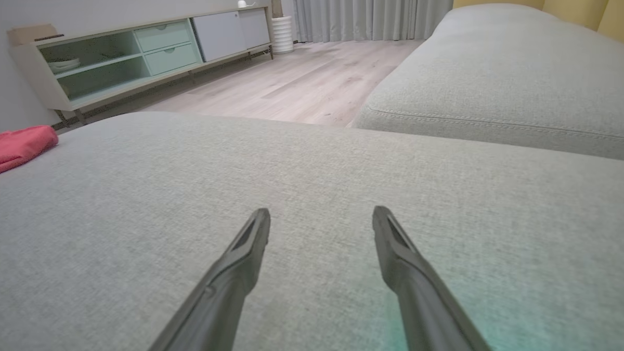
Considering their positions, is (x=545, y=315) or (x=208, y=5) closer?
(x=545, y=315)

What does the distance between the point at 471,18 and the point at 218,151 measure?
4.259 ft

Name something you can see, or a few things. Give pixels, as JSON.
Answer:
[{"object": "garment", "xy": [15, 145]}]

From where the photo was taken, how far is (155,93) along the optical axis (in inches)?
83.90

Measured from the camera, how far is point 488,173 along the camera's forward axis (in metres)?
0.17

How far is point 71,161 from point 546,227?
40.6 centimetres

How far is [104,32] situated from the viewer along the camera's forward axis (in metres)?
1.54

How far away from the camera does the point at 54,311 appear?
0.12 meters

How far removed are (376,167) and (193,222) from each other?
0.13m

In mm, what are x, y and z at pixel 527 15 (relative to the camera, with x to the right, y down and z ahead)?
(861, -643, 1011)

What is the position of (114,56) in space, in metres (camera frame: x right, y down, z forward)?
(-1.312, -0.786, 1.744)

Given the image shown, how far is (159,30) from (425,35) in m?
2.62

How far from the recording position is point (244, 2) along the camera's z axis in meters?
2.51

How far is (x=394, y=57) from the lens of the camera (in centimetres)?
226.8

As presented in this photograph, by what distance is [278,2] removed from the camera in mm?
2929

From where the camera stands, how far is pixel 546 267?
10.4 cm

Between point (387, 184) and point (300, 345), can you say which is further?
point (387, 184)
